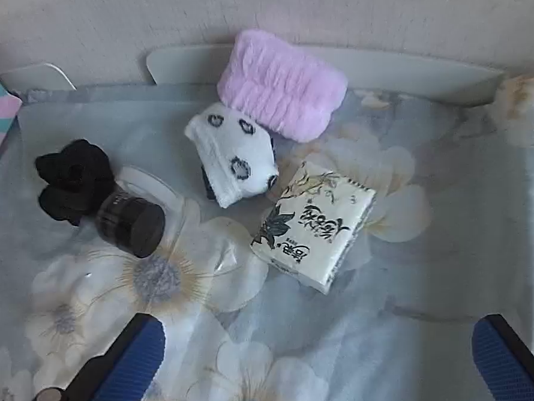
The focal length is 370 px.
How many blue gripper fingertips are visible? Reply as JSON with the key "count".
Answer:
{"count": 2}
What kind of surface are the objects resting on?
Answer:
A grey-blue floral cloth or cover
The tissue pack at <315, 230> from the pink headband at <282, 92>, distance? Tell me briefly.
Answer:
About 3.1 inches, straight-line.
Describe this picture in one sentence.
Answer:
A few small items, including a fluffy pink band, a spotted white cloth item, a printed white packet, a dark round container and a bunched black item, lie in front of a gripper's two blue fingertips.
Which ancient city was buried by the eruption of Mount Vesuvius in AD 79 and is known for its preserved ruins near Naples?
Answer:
Pompeii
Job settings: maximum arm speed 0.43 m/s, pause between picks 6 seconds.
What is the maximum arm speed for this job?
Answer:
0.43 m/s
